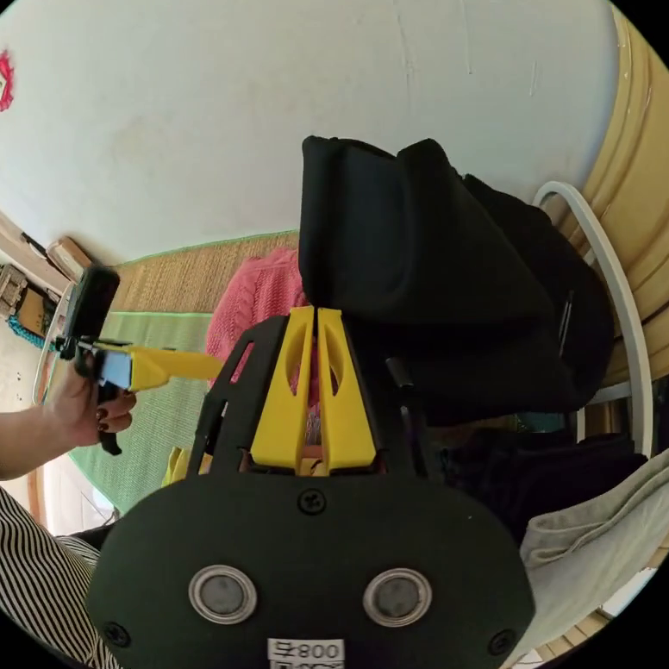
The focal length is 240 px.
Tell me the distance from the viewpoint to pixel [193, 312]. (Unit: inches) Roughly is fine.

25 in

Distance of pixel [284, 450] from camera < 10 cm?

yep

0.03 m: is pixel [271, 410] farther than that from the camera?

yep

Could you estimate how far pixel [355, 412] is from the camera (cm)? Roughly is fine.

7 cm

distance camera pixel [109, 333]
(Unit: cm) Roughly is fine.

66 cm

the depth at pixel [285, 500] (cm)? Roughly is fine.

5 cm

